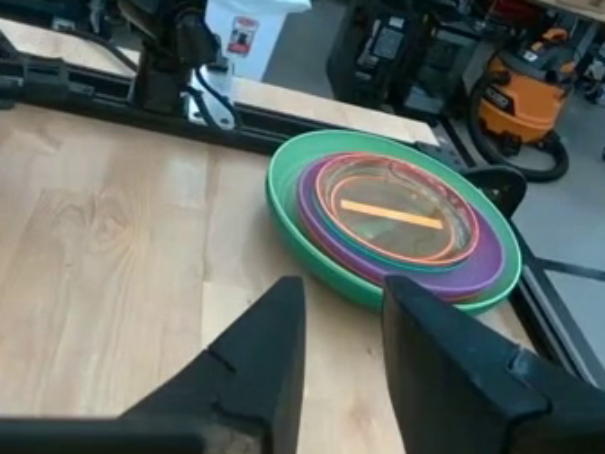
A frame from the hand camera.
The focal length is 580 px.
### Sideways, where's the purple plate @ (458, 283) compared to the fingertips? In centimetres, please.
right 13.5

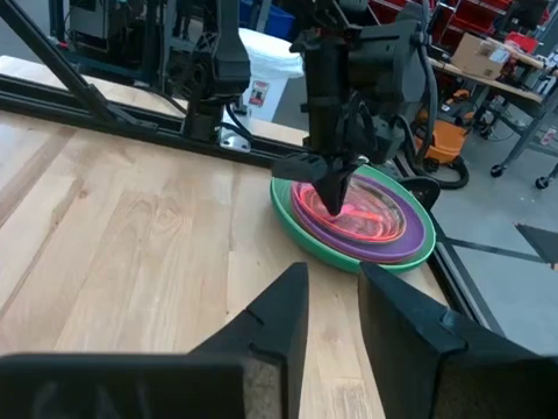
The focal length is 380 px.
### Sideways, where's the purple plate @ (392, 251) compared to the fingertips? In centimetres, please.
right 11.5

